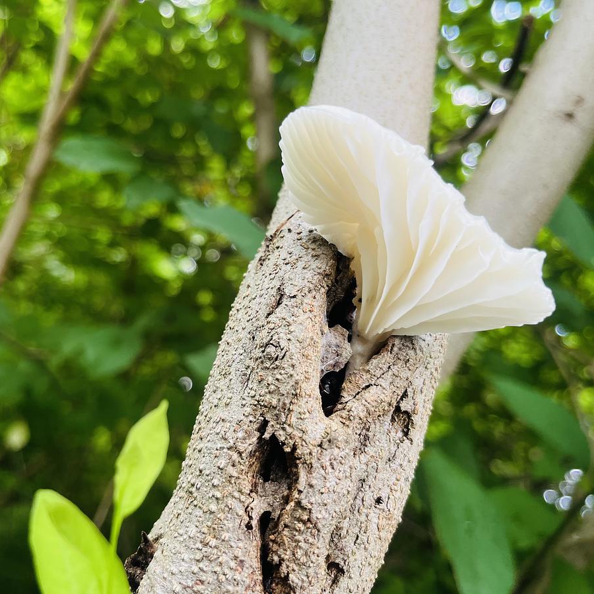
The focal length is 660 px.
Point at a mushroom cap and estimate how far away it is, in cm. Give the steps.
Location: (404, 231)
Endpoints: (285, 122), (523, 324)
Size in pixels = sqrt((523 - 285)**2 + (324 - 122)**2) = 312 px
Real size ~ 6.9 cm
Depth = focal length * real size / size in pixels = 660 * 6.9 / 312 = 14.6 cm
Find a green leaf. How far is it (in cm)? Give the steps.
Location: (139, 464)
Endpoints: (112, 542), (163, 400)
Size in pixels = sqrt((163 - 112)**2 + (542 - 400)**2) = 151 px
Real size ~ 3.1 cm
Depth = focal length * real size / size in pixels = 660 * 3.1 / 151 = 13.5 cm
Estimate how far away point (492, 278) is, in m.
0.143
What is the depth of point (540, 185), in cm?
20.6
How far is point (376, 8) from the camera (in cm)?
19.7
